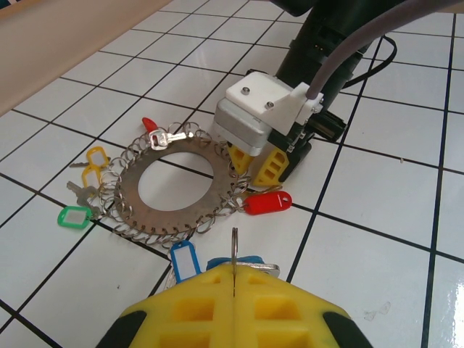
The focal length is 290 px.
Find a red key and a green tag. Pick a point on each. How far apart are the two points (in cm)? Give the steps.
Red key: pixel (278, 201), depth ≈ 28.2 cm
Green tag: pixel (73, 217), depth ≈ 30.2 cm
Difference in the image plane ≈ 21.4 cm
Depth difference = 30.2 - 28.2 = 2.0 cm
Total distance = sqrt(difference in the image plane^2 + depth difference^2) = sqrt(21.4^2 + 2.0^2) = 21.5 cm
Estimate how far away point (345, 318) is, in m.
0.061
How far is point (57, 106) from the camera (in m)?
0.453
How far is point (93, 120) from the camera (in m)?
0.417
